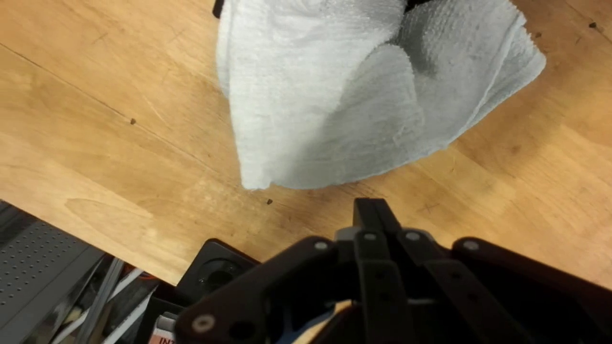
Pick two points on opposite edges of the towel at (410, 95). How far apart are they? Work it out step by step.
True size ≈ 15.7 cm
Opposite edges: (224, 95), (512, 95)
Size in the image = 512 - 224 = 288 px
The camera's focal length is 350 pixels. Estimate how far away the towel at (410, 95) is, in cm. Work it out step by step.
Depth = focal length * true size / size in the image = 350 * 15.7 / 288 = 19.1 cm
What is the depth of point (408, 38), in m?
0.22
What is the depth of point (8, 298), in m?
0.85
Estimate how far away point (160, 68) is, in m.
0.32
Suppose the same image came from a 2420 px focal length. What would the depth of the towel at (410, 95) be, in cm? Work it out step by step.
Depth = focal length * true size / size in the image = 2420 * 15.7 / 288 = 131.9 cm
